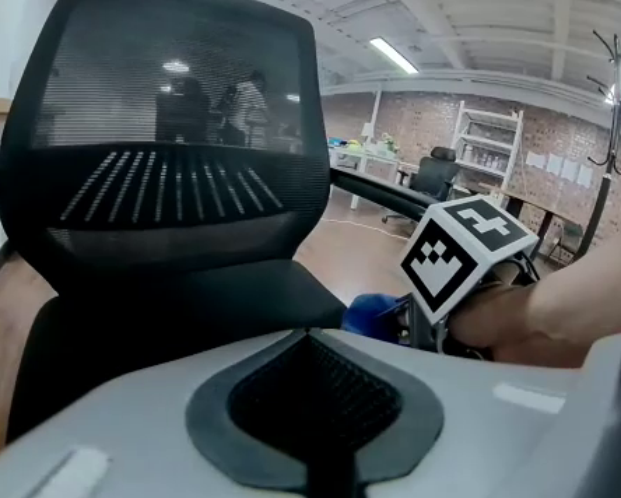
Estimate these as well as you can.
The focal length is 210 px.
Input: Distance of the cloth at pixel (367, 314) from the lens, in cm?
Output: 27.4
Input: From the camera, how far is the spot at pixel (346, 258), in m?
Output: 1.541
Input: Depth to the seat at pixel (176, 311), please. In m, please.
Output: 0.274
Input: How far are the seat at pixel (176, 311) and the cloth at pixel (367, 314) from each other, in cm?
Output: 26.9
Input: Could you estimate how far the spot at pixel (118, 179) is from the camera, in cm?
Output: 20.2
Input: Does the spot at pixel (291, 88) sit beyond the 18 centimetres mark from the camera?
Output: yes
